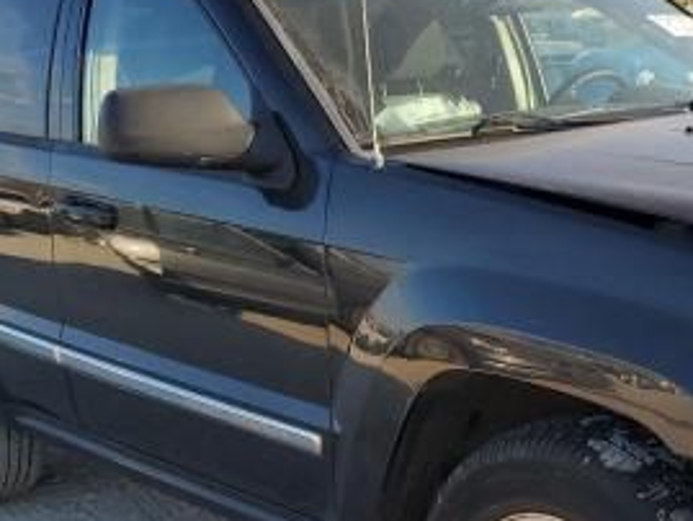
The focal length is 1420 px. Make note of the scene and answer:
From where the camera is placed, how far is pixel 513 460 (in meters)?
2.77

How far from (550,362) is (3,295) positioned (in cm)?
242

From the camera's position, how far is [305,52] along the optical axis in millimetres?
3496

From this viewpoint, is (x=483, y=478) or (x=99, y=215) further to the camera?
(x=99, y=215)

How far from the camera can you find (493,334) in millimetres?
2765

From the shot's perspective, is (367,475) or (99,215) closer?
(367,475)

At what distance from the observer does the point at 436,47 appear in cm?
369

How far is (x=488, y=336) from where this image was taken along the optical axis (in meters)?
2.78

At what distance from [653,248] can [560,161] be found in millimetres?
553

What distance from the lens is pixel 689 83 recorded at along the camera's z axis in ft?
13.0

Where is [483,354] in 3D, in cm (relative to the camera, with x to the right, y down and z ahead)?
(27, 19, 281)

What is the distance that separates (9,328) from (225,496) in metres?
1.20

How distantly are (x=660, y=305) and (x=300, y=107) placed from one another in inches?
46.2

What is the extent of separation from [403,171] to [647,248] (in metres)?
0.70

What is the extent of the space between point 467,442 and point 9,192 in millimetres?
1870

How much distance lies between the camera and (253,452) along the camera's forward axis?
3.53m

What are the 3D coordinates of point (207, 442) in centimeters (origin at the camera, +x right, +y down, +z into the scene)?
(-35, 47, 369)

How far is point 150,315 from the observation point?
3.83 meters

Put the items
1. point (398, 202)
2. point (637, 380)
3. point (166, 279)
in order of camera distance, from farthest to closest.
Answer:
1. point (166, 279)
2. point (398, 202)
3. point (637, 380)

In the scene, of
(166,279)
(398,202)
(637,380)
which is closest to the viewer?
(637,380)

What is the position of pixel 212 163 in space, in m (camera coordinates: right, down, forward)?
(-0.31, -0.22, 3.40)

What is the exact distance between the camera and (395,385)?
304 centimetres

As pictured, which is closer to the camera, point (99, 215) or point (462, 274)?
point (462, 274)
